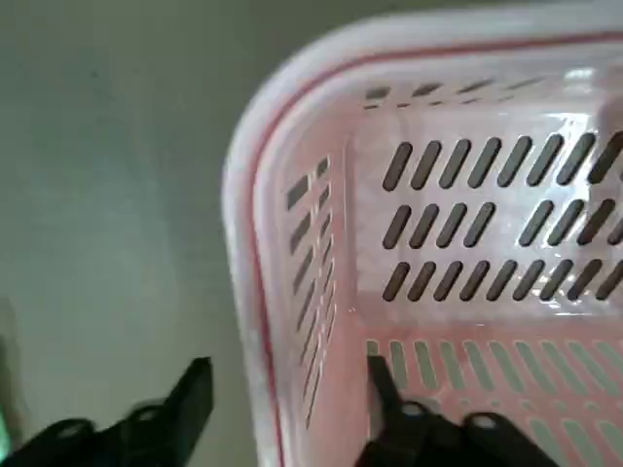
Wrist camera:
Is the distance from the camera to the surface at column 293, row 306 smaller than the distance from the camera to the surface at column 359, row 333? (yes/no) yes
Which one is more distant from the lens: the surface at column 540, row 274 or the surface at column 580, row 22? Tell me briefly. The surface at column 540, row 274, by depth.
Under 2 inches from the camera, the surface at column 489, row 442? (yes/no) no
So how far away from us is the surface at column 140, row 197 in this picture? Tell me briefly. Roughly 10.7 inches from the viewpoint.
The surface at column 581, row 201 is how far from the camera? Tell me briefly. Estimated at 9.5 inches.
